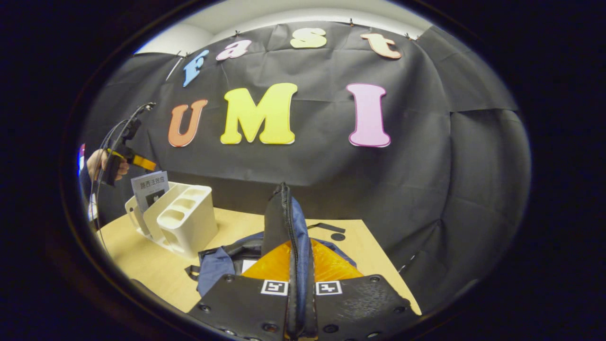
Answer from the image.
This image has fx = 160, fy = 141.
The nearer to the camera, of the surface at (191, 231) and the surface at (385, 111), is the surface at (191, 231).
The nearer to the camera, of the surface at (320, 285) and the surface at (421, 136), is the surface at (320, 285).
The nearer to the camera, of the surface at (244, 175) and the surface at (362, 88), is the surface at (362, 88).
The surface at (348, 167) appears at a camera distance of 58.7 centimetres.
